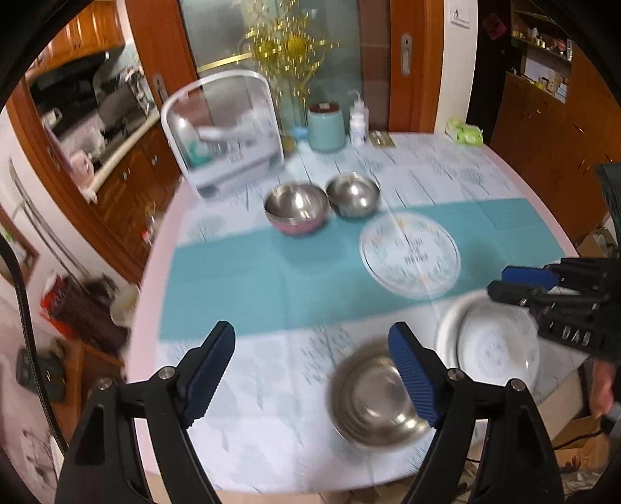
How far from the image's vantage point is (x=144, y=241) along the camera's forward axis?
133.3 cm

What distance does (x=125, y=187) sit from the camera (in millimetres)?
1143

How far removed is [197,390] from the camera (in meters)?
0.070

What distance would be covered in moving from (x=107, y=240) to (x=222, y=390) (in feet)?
3.906

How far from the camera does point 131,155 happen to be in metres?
1.189

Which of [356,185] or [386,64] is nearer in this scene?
[356,185]

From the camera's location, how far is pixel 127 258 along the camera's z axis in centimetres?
112.5

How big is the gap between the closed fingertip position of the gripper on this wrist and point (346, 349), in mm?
227

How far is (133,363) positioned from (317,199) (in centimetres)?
48.3

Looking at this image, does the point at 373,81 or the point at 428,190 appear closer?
the point at 428,190

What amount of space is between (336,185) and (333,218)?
71mm

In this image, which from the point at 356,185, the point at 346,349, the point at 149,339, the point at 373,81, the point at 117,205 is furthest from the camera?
the point at 117,205

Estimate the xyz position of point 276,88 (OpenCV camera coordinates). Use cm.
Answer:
(-10.3, -54.7, 59.5)

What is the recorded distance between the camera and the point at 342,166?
0.595 metres

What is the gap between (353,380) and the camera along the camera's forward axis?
286mm

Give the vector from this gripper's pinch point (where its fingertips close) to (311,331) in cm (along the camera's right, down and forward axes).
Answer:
(0.3, 6.9, 22.2)

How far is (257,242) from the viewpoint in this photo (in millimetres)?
468

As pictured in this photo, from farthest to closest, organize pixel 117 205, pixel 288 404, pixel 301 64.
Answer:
1. pixel 117 205
2. pixel 301 64
3. pixel 288 404

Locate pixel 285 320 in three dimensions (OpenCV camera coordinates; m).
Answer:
(-0.037, 0.090, 0.367)

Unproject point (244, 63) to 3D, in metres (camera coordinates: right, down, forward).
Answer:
(-0.191, -0.592, 0.505)

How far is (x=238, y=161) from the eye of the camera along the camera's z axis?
1.632 feet

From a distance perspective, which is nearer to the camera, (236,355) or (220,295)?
(236,355)

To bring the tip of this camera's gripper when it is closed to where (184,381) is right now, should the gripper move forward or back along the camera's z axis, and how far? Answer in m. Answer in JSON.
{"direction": "back", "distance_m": 0.063}

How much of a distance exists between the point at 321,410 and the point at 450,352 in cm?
20.1

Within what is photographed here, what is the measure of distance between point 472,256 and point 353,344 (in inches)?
11.77

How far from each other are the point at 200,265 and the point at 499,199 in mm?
764

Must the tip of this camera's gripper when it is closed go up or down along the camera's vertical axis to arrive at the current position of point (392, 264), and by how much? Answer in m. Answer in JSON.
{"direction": "up", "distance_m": 0.032}
